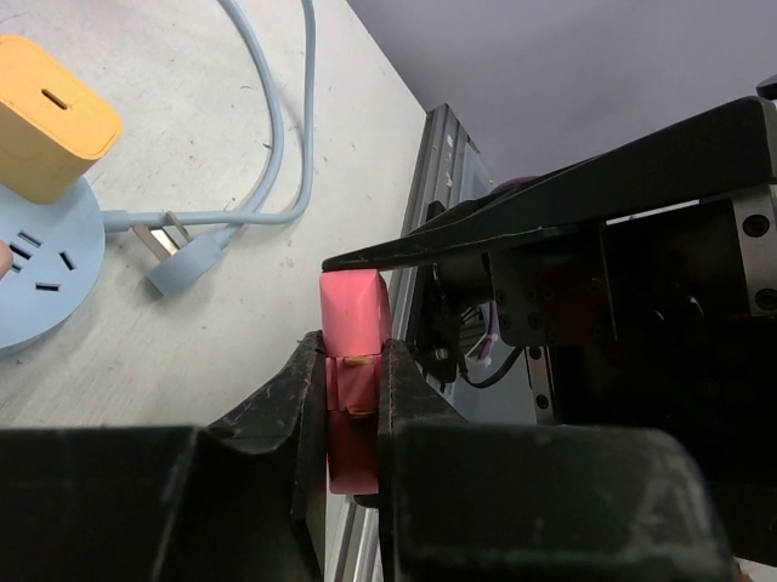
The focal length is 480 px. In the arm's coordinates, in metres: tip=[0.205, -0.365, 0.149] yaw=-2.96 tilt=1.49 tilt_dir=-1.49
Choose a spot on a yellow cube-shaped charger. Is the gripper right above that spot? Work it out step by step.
Yellow cube-shaped charger: pixel (57, 127)
Spot straight below the gripper: (148, 424)
Offset right in the picture ~ -0.089 m
Offset up in the picture ~ 0.064 m
Picture right, in the arm's axes = (cos(yaw), sin(yaw)) = (cos(-2.96), sin(-2.96)) = (-0.984, -0.181)
Picture up, in the arm's axes = (-sin(yaw), cos(yaw)) = (0.181, -0.984)
Move = offset right * picture right + offset up * picture up = -0.089 * (-0.984, -0.181) + 0.064 * (0.181, -0.984) = (0.099, -0.047) m
Goal = tip + move = (0.205, -0.365) + (0.099, -0.047) = (0.304, -0.412) m
Length of the move = sqrt(0.099**2 + (-0.047)**2) = 0.110 m
Lined up (within 0.02 m)? 0.110 >= 0.02, so no
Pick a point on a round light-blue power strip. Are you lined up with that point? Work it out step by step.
Round light-blue power strip: pixel (55, 239)
Spot straight below the gripper: (148, 424)
Offset right in the picture ~ -0.070 m
Offset up in the picture ~ 0.050 m
Picture right, in the arm's axes = (cos(yaw), sin(yaw)) = (cos(-2.96), sin(-2.96)) = (-0.984, -0.181)
Picture up, in the arm's axes = (-sin(yaw), cos(yaw)) = (0.181, -0.984)
Move = offset right * picture right + offset up * picture up = -0.070 * (-0.984, -0.181) + 0.050 * (0.181, -0.984) = (0.078, -0.037) m
Goal = tip + move = (0.205, -0.365) + (0.078, -0.037) = (0.283, -0.402) m
Length of the move = sqrt(0.078**2 + (-0.037)**2) = 0.086 m
Lined up (within 0.02 m)? 0.086 >= 0.02, so no
